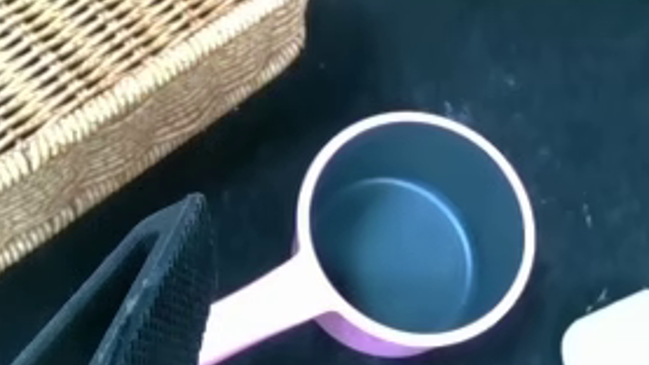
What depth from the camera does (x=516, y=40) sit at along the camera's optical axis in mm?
362

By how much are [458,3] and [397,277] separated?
0.141m

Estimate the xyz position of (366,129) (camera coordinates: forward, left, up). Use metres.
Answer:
(0.276, -0.016, 0.019)

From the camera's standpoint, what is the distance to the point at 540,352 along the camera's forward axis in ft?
1.016

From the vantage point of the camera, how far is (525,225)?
27.4 centimetres

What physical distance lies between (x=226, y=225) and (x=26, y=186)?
0.082 m

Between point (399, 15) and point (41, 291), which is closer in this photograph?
point (41, 291)

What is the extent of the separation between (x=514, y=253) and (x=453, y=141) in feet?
0.162

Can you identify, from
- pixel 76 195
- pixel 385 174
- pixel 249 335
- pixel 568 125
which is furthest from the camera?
pixel 568 125

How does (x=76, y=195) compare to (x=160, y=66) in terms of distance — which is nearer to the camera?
(x=160, y=66)

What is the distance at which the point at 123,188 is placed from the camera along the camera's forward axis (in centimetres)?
31.0

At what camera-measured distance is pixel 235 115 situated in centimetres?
32.7

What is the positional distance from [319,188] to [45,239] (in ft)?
0.338

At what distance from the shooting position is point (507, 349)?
1.010ft

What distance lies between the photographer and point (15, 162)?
0.239m

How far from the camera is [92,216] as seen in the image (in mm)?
304

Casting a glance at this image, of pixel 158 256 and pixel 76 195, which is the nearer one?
pixel 158 256

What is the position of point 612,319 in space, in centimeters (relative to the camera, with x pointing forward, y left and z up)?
(30.6, -12.3, -5.8)

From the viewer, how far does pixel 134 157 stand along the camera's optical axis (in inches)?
11.59

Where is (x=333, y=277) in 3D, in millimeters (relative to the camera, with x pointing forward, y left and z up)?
(306, -5, -38)

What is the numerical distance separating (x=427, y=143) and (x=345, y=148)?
0.118 ft

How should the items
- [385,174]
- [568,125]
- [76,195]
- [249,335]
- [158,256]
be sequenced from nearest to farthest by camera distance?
[158,256] → [249,335] → [76,195] → [385,174] → [568,125]

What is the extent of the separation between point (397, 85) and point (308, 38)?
0.145ft
